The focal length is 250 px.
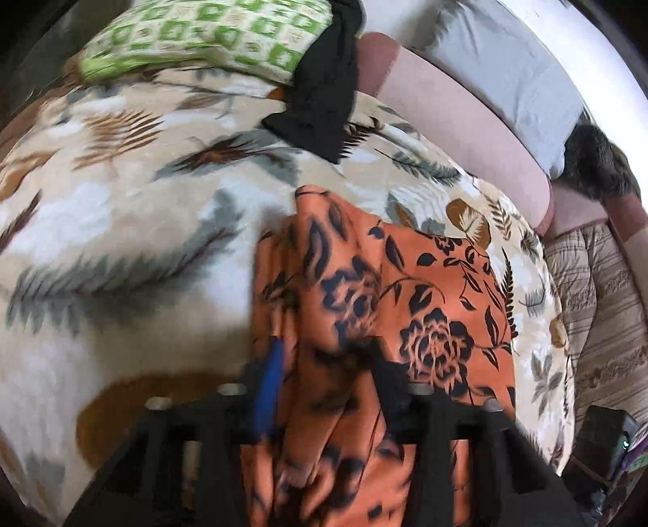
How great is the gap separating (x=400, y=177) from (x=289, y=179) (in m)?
0.212

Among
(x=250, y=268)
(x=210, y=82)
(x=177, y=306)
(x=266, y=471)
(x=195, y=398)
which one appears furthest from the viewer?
(x=210, y=82)

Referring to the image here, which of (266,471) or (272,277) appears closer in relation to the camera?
(266,471)

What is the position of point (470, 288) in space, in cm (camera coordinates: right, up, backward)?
(12.8, -0.8, -18.8)

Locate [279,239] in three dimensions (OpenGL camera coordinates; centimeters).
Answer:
(-3.1, 2.9, -17.9)

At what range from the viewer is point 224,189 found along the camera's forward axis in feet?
0.581

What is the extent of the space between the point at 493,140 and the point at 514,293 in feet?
1.281

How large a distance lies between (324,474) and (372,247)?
0.143 metres

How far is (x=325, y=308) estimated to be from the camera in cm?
12.8

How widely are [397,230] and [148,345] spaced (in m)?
0.205

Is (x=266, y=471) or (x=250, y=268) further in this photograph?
(x=250, y=268)

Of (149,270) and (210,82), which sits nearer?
(149,270)

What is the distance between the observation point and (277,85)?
1.011 ft

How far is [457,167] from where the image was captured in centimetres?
47.1

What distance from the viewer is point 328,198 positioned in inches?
6.30

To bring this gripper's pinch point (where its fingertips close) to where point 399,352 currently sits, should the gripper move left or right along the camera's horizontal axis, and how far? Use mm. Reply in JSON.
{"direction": "right", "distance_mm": 47}

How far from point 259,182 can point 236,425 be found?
0.626 feet

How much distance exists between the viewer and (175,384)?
0.127 metres

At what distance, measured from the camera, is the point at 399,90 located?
0.398m

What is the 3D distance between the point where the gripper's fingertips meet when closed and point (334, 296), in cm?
2.6

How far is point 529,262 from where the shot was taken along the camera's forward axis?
1.610ft

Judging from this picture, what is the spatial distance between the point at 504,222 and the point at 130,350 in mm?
720

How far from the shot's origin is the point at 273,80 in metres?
0.300

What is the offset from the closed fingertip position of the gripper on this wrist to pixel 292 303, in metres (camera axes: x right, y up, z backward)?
(-0.017, 0.020, -0.014)

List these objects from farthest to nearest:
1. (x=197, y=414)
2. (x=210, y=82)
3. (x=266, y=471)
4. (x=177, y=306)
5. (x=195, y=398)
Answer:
(x=210, y=82), (x=177, y=306), (x=195, y=398), (x=266, y=471), (x=197, y=414)

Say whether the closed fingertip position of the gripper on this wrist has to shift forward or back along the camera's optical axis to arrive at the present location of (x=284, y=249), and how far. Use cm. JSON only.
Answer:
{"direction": "forward", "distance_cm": 3.8}

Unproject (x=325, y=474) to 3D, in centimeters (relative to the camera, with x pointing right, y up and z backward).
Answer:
(0.1, -9.3, -9.2)
